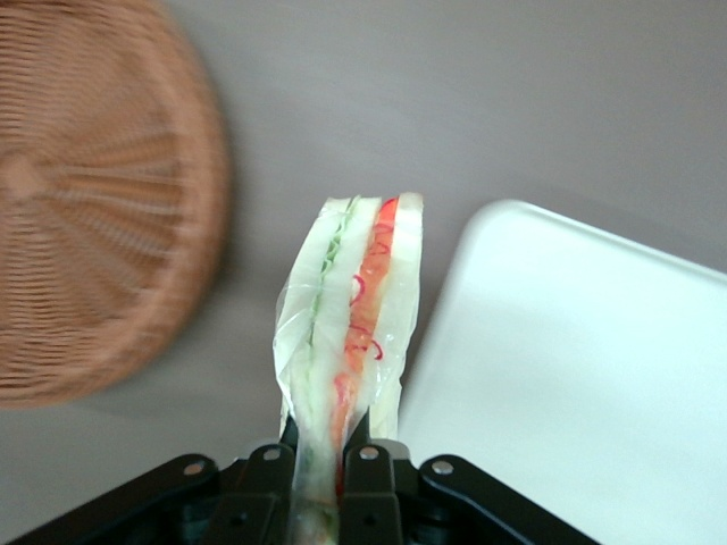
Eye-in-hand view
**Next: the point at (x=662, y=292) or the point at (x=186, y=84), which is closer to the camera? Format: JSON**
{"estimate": "point at (x=186, y=84)"}

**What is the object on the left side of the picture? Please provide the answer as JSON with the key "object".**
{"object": "round woven wicker basket"}

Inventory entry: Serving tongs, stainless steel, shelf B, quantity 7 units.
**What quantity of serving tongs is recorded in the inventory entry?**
The recorded quantity is 7 units.

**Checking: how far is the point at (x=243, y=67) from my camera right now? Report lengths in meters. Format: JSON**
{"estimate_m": 0.296}

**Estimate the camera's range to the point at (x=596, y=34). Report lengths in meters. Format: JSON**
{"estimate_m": 0.293}

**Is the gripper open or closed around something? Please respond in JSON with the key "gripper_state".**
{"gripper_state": "closed"}

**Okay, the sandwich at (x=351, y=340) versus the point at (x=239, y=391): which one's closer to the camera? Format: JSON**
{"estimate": "sandwich at (x=351, y=340)"}

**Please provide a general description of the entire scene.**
A black gripper at the bottom of the view holds a sandwich in clear wrapping above a plain grey surface. A round, brown woven item lies to the left, and a white, flat item with a rounded corner lies to the right. The woven item appears somewhat blurred.

